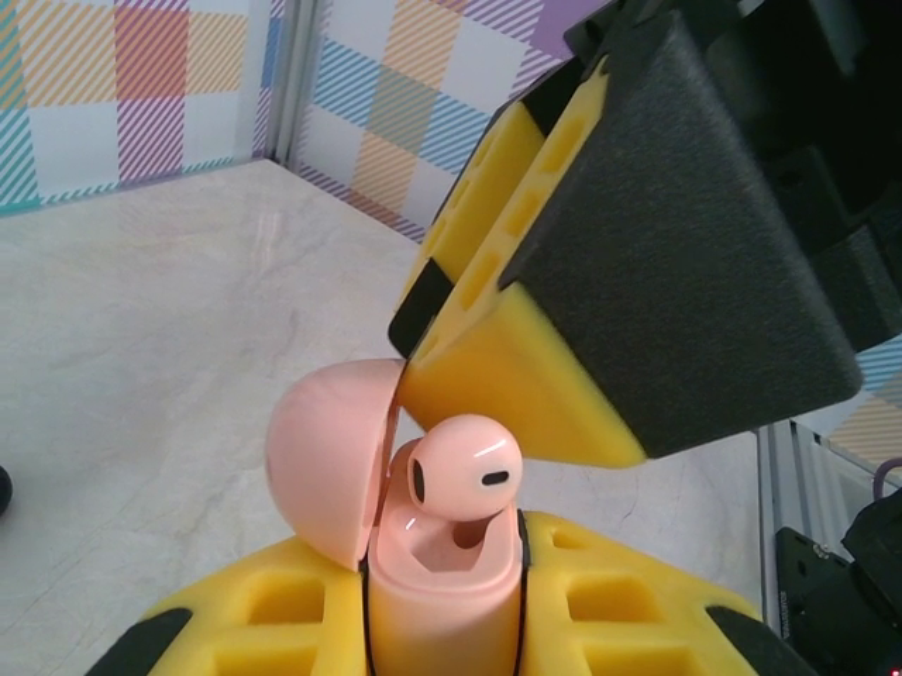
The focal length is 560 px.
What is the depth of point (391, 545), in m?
0.068
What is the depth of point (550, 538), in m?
0.076
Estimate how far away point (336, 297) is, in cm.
55.7
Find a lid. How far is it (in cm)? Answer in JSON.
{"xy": [333, 423], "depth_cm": 7.1}
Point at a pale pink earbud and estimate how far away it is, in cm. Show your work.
Position in the image: (465, 468)
Edges: (409, 467), (522, 467)
Size in pixels = 522 − 409 = 113 px
True size ≈ 1.5 cm
Distance from the camera = focal length × true size / size in pixels = 560 × 1.5 / 113 = 7.4 cm
